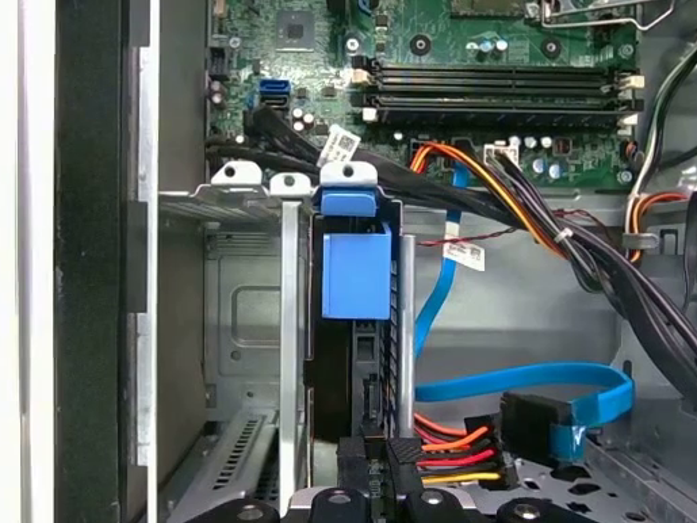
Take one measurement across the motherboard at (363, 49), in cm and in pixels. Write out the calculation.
Real size ≈ 24.5 cm
Edge pixels: (210, 44), (636, 59)
Apparent size = √((636 − 210)² + (59 − 44)²) = 426 px
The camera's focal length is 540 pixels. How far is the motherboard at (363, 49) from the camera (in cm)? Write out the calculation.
Depth = focal length × real size / apparent size = 540 × 24.5 / 426 = 31.1 cm
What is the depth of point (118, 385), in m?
0.150
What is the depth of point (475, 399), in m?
0.327
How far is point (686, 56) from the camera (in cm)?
30.0
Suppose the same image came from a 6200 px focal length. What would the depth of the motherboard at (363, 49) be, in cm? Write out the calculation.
Depth = focal length × real size / apparent size = 6200 × 24.5 / 426 = 356.6 cm
